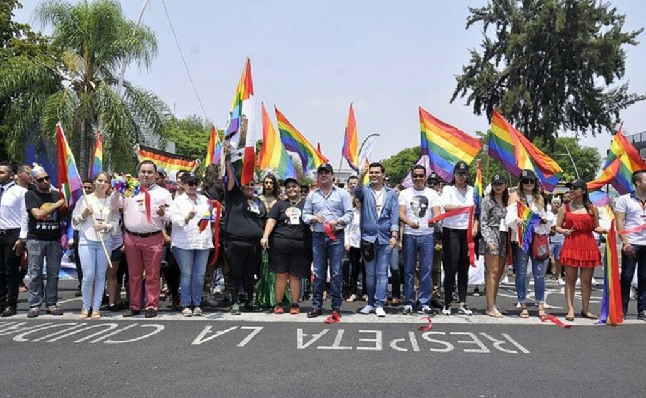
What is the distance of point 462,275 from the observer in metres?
7.45

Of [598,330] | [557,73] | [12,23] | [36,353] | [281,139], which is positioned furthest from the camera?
[557,73]

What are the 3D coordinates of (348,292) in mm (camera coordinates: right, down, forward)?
(401, 1451, 8875)

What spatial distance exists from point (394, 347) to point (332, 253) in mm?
1825

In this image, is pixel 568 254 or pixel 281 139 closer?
pixel 568 254

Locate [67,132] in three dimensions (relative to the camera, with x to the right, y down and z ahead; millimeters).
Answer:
(-7944, -2050, 17812)

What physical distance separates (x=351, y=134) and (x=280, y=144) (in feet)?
7.04

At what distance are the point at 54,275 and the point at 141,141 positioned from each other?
12637mm

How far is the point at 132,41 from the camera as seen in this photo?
1853cm

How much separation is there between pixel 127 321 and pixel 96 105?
43.1 ft

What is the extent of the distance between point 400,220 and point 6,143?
16.5m

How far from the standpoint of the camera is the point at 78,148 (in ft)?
60.0

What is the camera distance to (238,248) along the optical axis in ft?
23.9

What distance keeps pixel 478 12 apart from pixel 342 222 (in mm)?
24944

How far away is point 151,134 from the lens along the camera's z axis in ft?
63.8

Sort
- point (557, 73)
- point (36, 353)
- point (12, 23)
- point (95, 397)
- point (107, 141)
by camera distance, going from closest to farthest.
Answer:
point (95, 397) < point (36, 353) < point (107, 141) < point (12, 23) < point (557, 73)

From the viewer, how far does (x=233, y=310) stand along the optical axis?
7.20 metres

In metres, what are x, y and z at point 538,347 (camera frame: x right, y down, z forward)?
(2.11, 1.45, 5.60)

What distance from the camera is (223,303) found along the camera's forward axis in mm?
8031

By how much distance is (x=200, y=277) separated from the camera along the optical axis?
23.7ft

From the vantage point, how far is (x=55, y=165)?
739 inches

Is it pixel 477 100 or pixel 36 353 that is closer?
pixel 36 353

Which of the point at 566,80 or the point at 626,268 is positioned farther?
the point at 566,80
